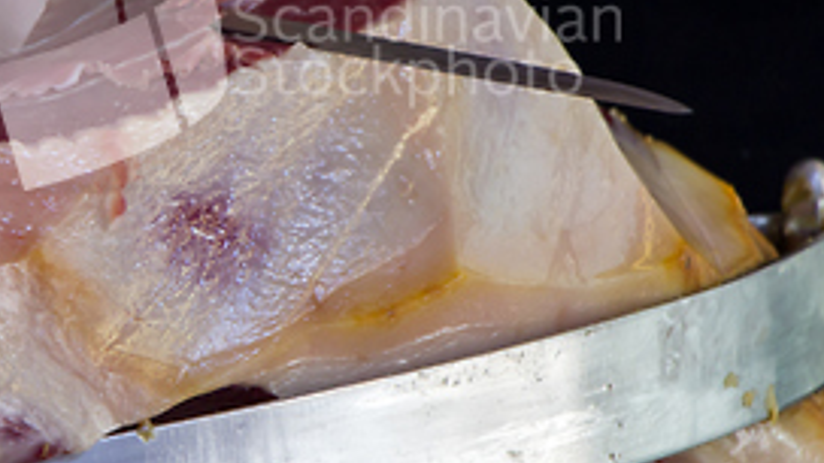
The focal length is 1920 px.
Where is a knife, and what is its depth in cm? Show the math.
Pixel: (449, 59)
Edges: (225, 16), (686, 107)
Apparent span = sqrt((686 - 225)^2 + (107 - 16)^2) = 470 px
Actual span ≈ 13.3 cm
Distance from the camera = focal length * actual span / apparent span = 1920 * 13.3 / 470 = 54.3 cm
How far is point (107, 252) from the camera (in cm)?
50.1
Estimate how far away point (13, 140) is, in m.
0.497
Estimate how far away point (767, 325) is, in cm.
56.4
